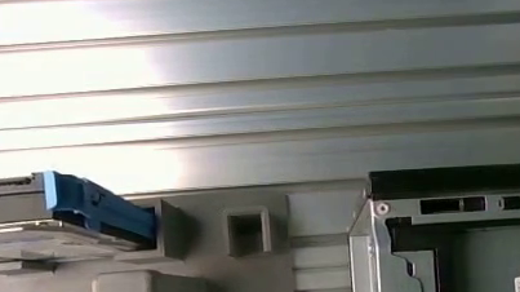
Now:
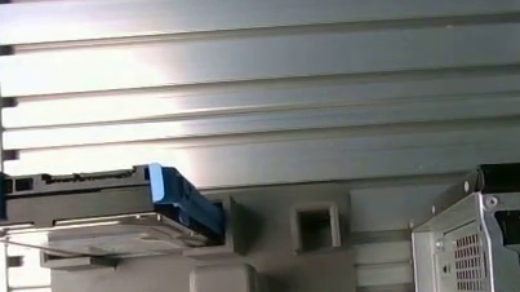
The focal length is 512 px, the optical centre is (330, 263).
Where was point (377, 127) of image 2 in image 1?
[317, 131]
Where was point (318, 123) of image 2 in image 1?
[258, 127]
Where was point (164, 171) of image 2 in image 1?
[58, 178]
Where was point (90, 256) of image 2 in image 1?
[23, 261]
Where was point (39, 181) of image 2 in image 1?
out of view
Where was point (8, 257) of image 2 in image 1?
out of view
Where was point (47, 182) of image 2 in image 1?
out of view
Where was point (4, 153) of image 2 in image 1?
out of view
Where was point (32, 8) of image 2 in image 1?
out of view
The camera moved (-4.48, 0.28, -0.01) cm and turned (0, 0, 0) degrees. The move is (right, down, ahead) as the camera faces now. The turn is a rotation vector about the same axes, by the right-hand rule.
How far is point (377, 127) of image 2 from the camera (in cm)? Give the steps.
Match in image 1: (317, 131)
Lens distortion: small
With the camera's turn undone = (317, 131) rotated by (0, 0, 0) degrees = (317, 131)
Disparity in x = 317 − 377 = -60 px
Pixels from centre = 317 − 330 = -13 px
Depth = (focal length × move right − pixels from centre × move ahead) ÷ disparity = (512 × (-4.48) − (-13) × (-0.01)) ÷ (-60) = (-2293.76 − 0.13) ÷ (-60) = -2293.89 ÷ (-60) = 38.2 cm
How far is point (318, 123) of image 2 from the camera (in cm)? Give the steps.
Match in image 1: (258, 127)
Lens distortion: small
With the camera's turn undone = (258, 127) rotated by (0, 0, 0) degrees = (258, 127)
Disparity in x = 258 − 318 = -60 px
Pixels from centre = 258 − 330 = -72 px
Depth = (focal length × move right − pixels from centre × move ahead) ÷ disparity = (512 × (-4.48) − (-72) × (-0.01)) ÷ (-60) = (-2293.76 − 0.72) ÷ (-60) = -2294.48 ÷ (-60) = 38.2 cm
